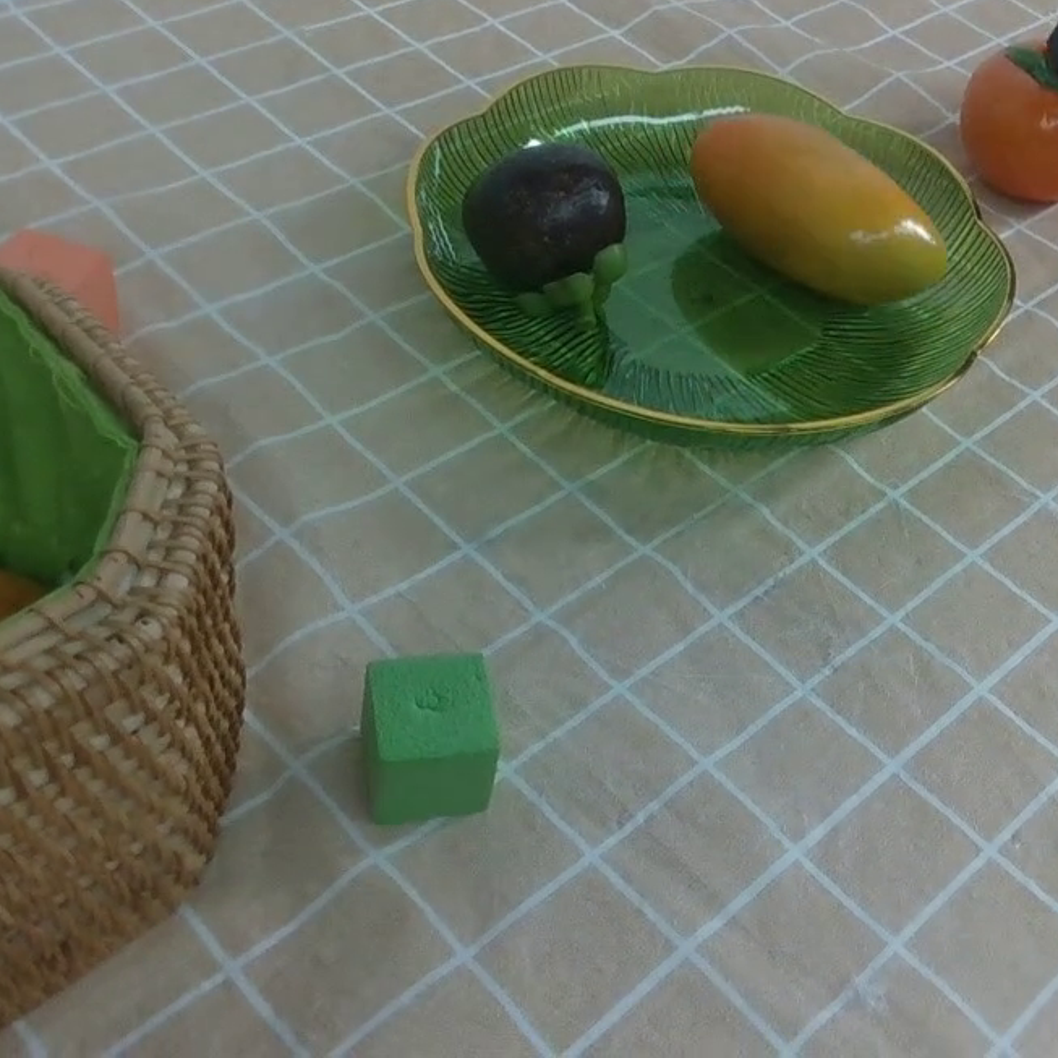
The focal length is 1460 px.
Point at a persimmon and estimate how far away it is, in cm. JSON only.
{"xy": [1044, 123], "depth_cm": 67.7}
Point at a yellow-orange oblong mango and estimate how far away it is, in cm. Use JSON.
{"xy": [812, 209], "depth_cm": 60.1}
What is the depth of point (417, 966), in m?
0.403
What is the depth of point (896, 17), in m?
0.830
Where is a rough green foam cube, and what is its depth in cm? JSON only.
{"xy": [431, 728], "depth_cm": 41.8}
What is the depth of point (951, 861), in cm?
45.2
